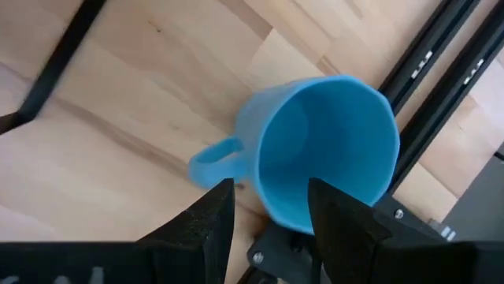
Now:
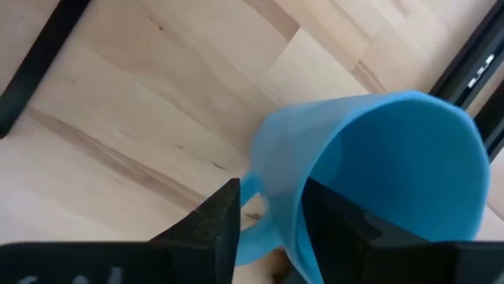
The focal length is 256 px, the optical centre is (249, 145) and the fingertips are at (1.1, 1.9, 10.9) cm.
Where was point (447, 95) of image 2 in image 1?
[394, 84]
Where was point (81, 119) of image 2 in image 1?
[96, 105]
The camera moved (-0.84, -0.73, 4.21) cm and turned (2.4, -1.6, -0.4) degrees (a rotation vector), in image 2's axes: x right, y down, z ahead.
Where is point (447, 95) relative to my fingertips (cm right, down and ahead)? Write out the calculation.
In image 1: (394, 84)
Lens distortion: small
With the camera's turn undone = (394, 84) rotated by (-2.4, 1.6, 0.4) degrees = (403, 95)
Parallax in x = 403 - 447 = -44 px
Pixels from centre = 403 - 249 = 154 px
Depth = (focal length * move right - pixels from centre * move ahead) / parallax = (256 * (-0.84) - 154 * 4.21) / (-44) = (-215.04 - 648.34) / (-44) = -863.38 / (-44) = 19.6 cm
Right of the camera ~ 15.4 cm
Down from the camera ~ -3.9 cm
From the fingertips = (right, down, depth) - fingertips = (15.4, -3.9, 19.6) - (1.1, 1.9, 10.9) = (14.3, -5.8, 8.7) cm
Is that point where the fingertips would close? no
